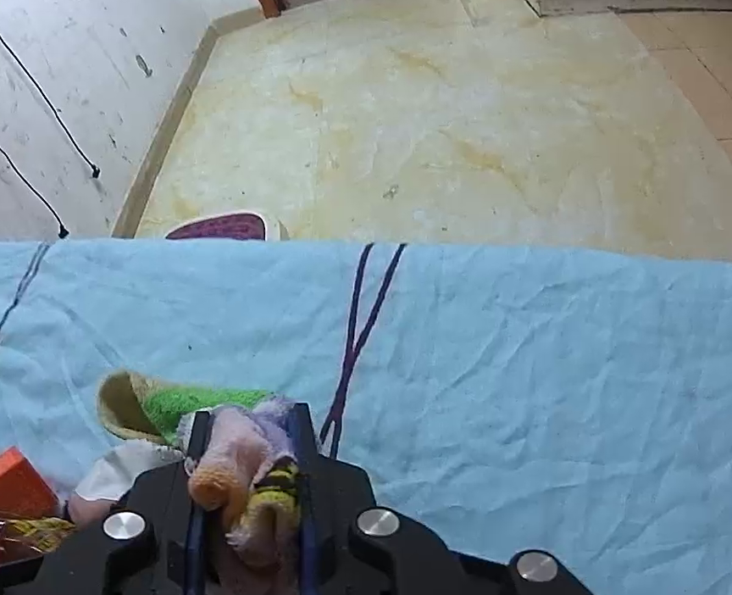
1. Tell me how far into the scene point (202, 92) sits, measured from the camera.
About 1.950 m.
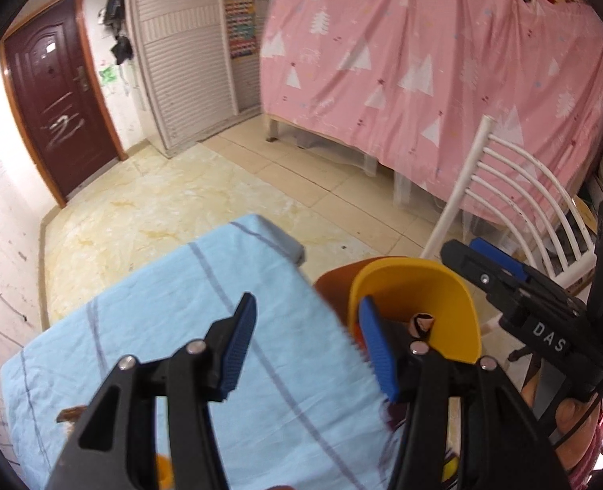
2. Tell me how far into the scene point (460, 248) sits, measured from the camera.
About 0.129 m.
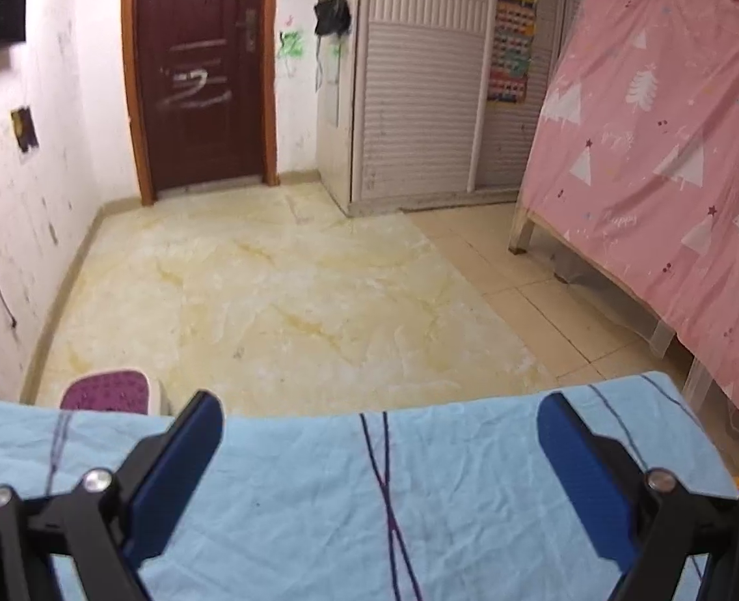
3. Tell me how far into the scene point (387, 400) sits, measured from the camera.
About 1.172 m.
